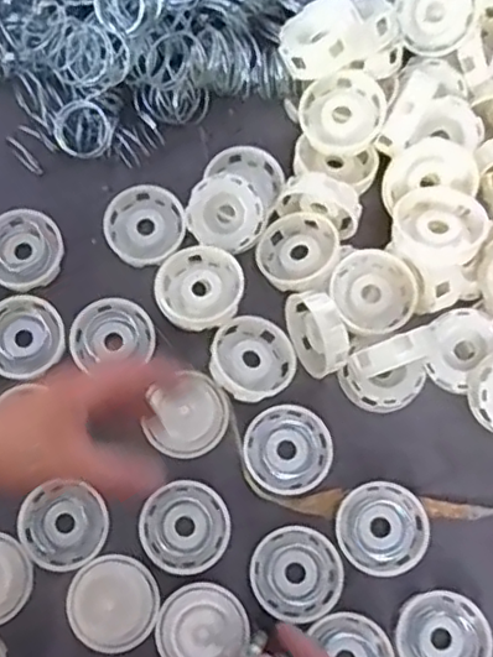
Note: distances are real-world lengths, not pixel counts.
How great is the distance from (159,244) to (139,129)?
10.0 cm

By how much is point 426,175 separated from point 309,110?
102 millimetres

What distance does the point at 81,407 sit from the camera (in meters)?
0.39

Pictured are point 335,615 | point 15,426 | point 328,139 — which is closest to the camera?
point 15,426

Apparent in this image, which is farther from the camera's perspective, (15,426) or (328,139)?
(328,139)

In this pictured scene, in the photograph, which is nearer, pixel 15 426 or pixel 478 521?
pixel 15 426

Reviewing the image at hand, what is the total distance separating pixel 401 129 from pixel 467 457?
24.0 cm

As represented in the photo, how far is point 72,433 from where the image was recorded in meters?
0.38

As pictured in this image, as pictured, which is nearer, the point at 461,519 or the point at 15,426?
the point at 15,426

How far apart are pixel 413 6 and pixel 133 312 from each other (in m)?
0.31

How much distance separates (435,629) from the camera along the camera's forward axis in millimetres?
486

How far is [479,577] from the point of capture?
1.653 feet

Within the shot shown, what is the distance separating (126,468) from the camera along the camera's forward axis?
0.39 metres

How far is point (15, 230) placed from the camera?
54.4cm

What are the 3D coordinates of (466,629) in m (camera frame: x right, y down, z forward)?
(0.145, 0.200, 0.489)

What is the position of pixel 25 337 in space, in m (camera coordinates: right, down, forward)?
(-0.165, 0.007, 0.527)

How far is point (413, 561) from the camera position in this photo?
0.50m

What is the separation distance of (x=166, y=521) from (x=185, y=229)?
214mm

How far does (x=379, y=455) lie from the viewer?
1.721ft

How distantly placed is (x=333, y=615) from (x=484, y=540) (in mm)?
118

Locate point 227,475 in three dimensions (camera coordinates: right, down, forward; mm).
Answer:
(-14, 105, 509)

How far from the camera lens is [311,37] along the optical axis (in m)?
0.53

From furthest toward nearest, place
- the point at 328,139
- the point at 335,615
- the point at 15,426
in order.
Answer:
the point at 328,139 → the point at 335,615 → the point at 15,426
